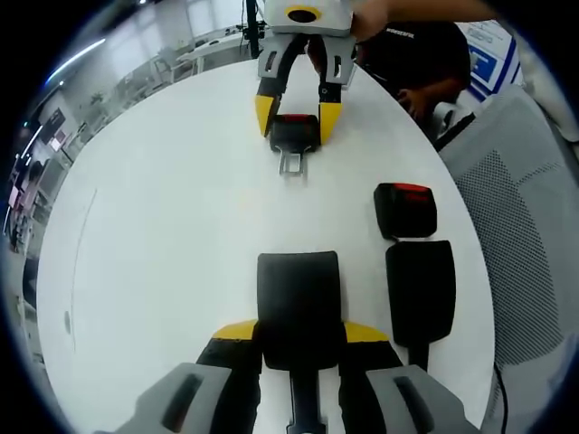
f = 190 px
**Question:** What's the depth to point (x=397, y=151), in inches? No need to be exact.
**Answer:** 8 in

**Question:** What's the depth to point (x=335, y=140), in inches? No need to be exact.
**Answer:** 8 in

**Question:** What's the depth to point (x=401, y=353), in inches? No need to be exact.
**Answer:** 4 in

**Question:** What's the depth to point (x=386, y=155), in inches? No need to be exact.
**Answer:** 8 in

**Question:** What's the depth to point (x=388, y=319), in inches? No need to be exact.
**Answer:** 5 in

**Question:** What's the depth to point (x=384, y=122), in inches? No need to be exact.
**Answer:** 9 in

